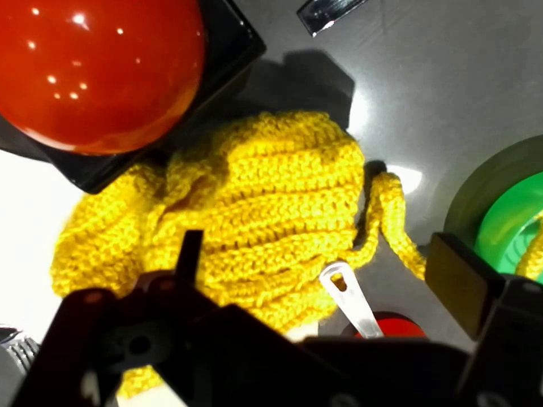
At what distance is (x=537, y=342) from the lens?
0.092 metres

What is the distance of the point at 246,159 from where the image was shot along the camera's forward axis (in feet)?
0.815

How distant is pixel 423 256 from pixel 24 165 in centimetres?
27.2

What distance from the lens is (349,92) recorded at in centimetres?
25.2

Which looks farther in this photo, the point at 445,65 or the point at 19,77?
the point at 445,65

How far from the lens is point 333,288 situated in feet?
0.887

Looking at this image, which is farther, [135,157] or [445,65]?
[445,65]

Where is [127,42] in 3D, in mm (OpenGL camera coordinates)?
(-46, 52, -130)

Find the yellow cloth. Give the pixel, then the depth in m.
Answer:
[275,198], 0.253 m

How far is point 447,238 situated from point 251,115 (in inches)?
5.57

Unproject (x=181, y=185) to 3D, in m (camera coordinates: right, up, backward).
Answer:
(-0.052, 0.011, -0.238)

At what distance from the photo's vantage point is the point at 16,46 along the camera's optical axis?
12.4cm

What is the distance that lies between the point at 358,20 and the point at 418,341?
0.193 meters

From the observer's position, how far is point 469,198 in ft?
0.929

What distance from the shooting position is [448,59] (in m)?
0.248

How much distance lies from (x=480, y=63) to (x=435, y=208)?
92mm

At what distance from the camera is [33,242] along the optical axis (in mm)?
272

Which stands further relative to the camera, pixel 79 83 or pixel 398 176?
pixel 398 176
